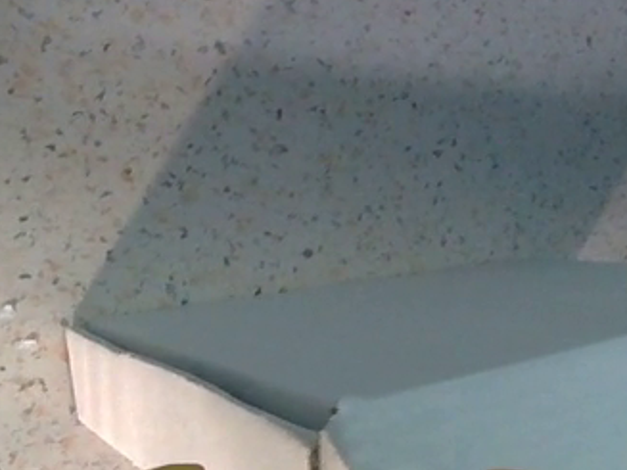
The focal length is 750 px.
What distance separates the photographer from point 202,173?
238 mm

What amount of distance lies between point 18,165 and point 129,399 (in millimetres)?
76

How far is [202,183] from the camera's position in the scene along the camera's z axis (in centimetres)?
23.8

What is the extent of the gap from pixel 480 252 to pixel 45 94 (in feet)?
0.580

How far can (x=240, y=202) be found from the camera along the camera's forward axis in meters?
0.245

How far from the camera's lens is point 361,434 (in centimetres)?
10.9

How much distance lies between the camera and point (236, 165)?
9.62 inches

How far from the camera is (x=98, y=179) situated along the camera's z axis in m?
0.220

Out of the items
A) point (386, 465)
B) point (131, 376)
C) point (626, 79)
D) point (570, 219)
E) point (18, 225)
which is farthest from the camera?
point (626, 79)

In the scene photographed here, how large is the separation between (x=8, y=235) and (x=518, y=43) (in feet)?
0.720

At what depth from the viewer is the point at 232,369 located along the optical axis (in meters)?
0.144

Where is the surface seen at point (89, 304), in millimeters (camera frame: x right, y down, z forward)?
(-65, 20, 218)

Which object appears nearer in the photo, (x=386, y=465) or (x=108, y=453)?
(x=386, y=465)

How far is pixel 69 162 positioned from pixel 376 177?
11.0 centimetres

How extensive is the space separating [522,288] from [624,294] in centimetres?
3.2

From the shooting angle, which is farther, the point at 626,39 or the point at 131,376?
the point at 626,39

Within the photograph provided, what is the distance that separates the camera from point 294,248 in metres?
0.256

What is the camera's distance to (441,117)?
0.292 metres

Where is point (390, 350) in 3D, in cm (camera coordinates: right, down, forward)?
(1.5, 2.3, 14.9)

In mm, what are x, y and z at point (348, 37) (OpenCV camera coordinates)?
(13, -71, 268)

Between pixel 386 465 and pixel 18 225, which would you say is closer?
pixel 386 465

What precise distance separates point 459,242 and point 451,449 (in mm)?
187

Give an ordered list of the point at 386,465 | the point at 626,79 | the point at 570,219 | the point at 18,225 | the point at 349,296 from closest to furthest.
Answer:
1. the point at 386,465
2. the point at 18,225
3. the point at 349,296
4. the point at 570,219
5. the point at 626,79
